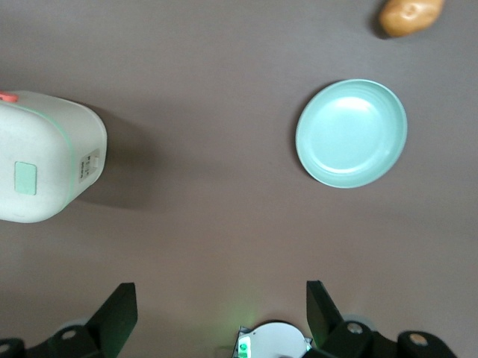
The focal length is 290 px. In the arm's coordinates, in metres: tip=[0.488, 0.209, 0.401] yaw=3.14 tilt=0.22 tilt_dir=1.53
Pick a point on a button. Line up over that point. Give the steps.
Button: pixel (25, 171)
Spot straight below the gripper: (239, 133)
Gap right in the image ≈ -0.272 m
Gap up in the image ≈ -0.007 m
Image right, in the arm's axes = (cos(yaw), sin(yaw)) = (cos(3.14), sin(3.14)) = (-1.000, 0.002)
Image up, in the arm's axes = (-sin(yaw), cos(yaw)) = (-0.002, -1.000)
Move = gap right * image right + gap up * image up = -0.272 * (-1.000, 0.002) + (-0.007) * (-0.002, -1.000) = (0.272, 0.006) m
Goal = tip + move = (0.488, 0.209) + (0.272, 0.006) = (0.760, 0.215) m
Distance to move = sqrt(0.272^2 + 0.006^2) = 0.272 m
Already lined up (within 0.02 m)? 0.272 >= 0.02, so no
